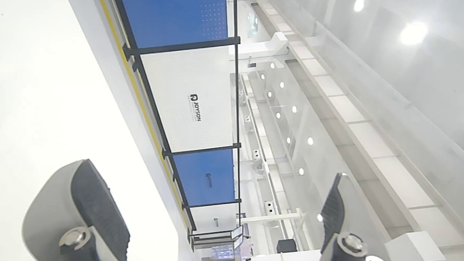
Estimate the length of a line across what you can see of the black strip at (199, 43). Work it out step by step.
Real size ~ 89.8 cm
Endpoints: (130, 54), (240, 38)
Size in pixels = sqrt((240 - 130)**2 + (54 - 38)**2) = 111 px
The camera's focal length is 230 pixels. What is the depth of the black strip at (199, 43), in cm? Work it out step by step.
Depth = focal length * real size / size in pixels = 230 * 89.8 / 111 = 186.1 cm
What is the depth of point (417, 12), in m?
3.144
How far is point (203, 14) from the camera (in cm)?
168.4
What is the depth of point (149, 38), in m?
1.803
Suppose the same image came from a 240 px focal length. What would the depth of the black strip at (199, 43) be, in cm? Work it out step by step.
Depth = focal length * real size / size in pixels = 240 * 89.8 / 111 = 194.2 cm
